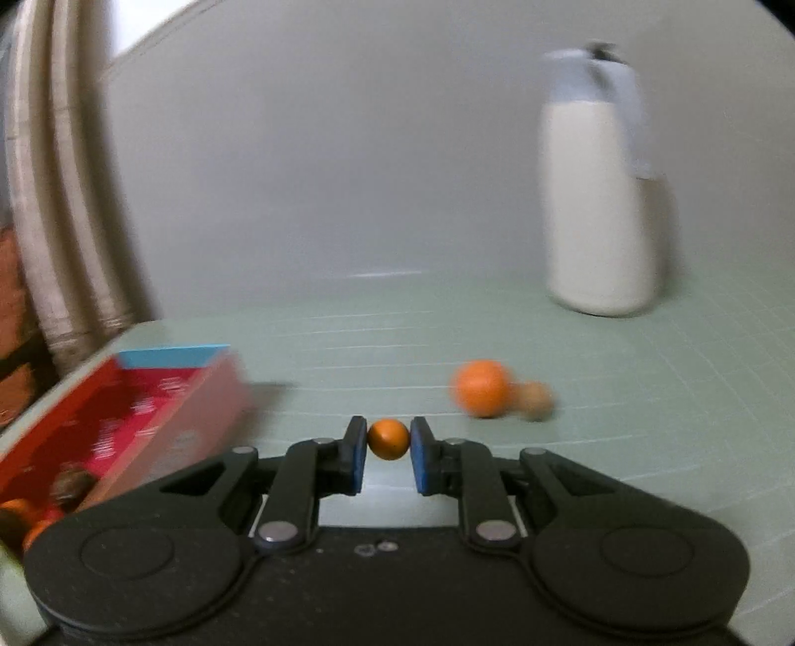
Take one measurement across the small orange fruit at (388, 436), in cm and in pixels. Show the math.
Actual size ≈ 1.6 cm
Opposite edges: (388, 418), (388, 460)
Size in pixels = 460 - 418 = 42 px
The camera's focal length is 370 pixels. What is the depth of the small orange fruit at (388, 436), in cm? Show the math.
Distance = focal length * actual size / size in pixels = 370 * 1.6 / 42 = 14.1 cm
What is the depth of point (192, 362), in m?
0.304
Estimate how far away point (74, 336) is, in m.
0.558
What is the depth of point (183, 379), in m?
0.316
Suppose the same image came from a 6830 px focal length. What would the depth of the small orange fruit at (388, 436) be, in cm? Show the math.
Distance = focal length * actual size / size in pixels = 6830 * 1.6 / 42 = 260.2 cm
